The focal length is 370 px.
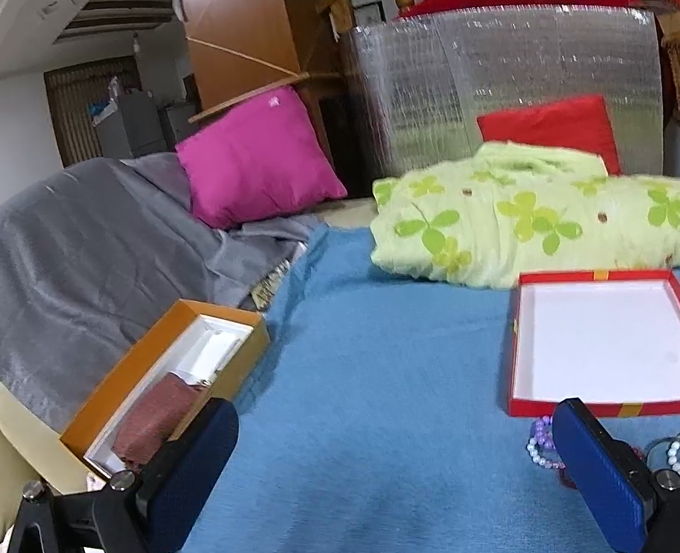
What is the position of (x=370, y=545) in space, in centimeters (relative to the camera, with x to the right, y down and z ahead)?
(2.0, 25.0, 27.8)

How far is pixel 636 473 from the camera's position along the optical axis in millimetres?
54

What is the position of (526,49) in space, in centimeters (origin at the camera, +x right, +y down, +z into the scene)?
(52.6, -69.3, 84.6)

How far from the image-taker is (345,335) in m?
0.581

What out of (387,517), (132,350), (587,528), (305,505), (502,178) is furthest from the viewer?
(502,178)

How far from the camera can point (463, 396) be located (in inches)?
15.79

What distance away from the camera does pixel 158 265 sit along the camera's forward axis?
0.727m

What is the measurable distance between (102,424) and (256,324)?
1.025 ft

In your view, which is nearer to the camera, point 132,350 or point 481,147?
point 132,350

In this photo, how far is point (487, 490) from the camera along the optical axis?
288 mm

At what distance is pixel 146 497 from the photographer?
0.063 meters

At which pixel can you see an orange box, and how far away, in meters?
(129, 365), 0.536 meters

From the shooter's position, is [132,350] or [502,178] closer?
[132,350]

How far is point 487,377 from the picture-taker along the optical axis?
413 millimetres

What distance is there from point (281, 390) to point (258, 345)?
10.6 centimetres

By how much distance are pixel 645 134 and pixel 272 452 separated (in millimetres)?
1269

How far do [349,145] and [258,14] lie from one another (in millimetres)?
543

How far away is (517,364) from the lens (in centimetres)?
40.8
